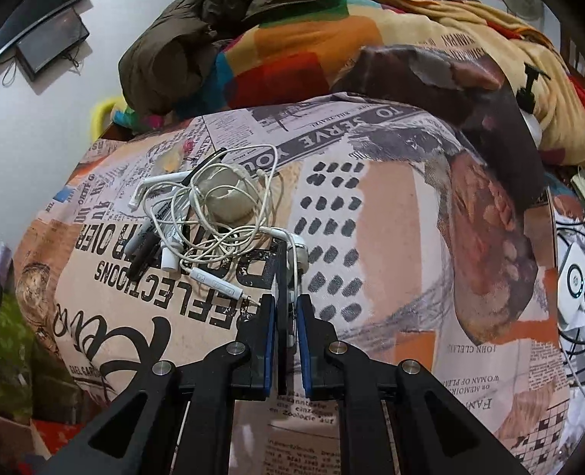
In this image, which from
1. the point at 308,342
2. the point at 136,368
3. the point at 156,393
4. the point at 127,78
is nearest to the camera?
the point at 156,393

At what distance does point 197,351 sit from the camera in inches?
4.99

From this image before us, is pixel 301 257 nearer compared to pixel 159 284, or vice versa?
pixel 301 257

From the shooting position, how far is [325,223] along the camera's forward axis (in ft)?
0.49

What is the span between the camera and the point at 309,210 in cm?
15.7

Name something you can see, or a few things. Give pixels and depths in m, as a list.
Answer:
- thin black strip (282, 297): 0.116 m
- markers (147, 244): 0.173 m
- earphones (220, 213): 0.162 m

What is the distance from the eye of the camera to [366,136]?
0.18m

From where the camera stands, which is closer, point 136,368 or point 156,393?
point 156,393

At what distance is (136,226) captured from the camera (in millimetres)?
205

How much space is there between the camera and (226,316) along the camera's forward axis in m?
0.14

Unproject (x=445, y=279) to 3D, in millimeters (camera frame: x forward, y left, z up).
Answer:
(113, -88, -23)

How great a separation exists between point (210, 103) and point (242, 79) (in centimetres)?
7.6

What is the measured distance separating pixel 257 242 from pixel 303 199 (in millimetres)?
43

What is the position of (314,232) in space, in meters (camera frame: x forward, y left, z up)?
(0.148, -0.014, 0.003)

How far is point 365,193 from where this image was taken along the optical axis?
0.502 ft

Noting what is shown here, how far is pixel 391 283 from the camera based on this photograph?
120 mm

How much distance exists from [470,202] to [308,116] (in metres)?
0.18

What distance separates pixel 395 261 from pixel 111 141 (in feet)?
2.56
